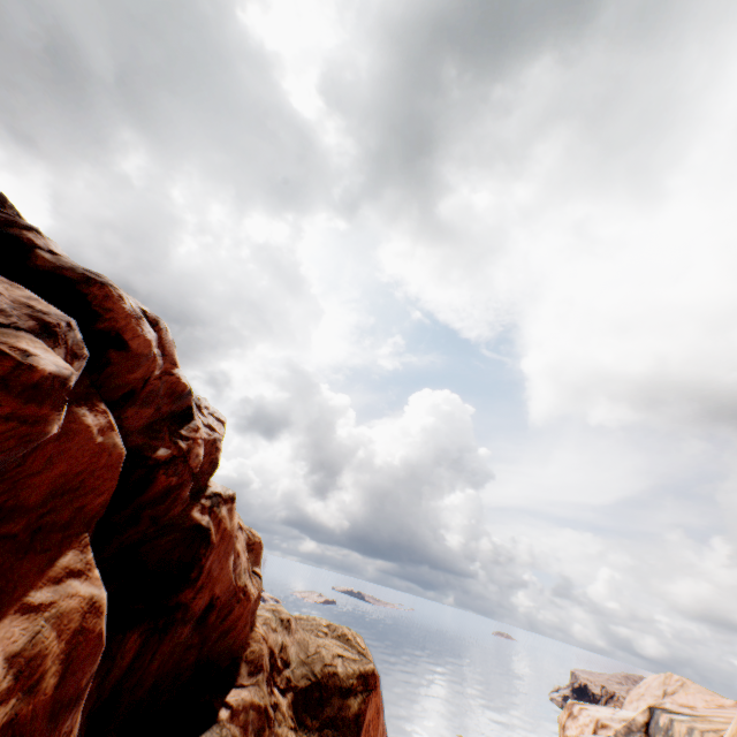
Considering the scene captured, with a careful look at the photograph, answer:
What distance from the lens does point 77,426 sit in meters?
6.63

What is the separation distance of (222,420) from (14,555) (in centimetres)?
1049

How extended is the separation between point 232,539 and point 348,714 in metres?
9.54

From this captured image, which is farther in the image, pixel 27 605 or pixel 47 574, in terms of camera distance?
pixel 47 574

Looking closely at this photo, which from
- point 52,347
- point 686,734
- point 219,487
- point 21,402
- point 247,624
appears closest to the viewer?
point 21,402

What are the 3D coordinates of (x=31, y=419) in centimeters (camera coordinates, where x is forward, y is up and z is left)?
(462, -64, 422)

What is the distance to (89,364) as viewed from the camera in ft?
26.5

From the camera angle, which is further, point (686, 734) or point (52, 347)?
point (686, 734)

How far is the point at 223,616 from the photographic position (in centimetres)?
1366

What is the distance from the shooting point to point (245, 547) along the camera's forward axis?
1845 cm

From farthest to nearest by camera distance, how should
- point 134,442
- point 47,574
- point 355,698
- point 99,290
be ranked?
point 355,698 → point 134,442 → point 99,290 → point 47,574

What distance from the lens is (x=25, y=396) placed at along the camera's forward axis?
443cm

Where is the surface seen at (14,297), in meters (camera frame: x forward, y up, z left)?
(5.36, 1.03, 5.15)

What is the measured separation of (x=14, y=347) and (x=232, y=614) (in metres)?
13.4

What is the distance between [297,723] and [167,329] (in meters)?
16.3

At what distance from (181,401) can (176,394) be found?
1.15 m

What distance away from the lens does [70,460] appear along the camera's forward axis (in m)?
6.59

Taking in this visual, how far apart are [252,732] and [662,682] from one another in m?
76.0

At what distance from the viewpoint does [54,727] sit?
18.8 ft

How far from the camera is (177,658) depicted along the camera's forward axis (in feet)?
39.3

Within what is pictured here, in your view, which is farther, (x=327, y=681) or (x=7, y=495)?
(x=327, y=681)

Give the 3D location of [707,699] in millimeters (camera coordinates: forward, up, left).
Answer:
(22500, -20215, -20707)

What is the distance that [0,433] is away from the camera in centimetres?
430
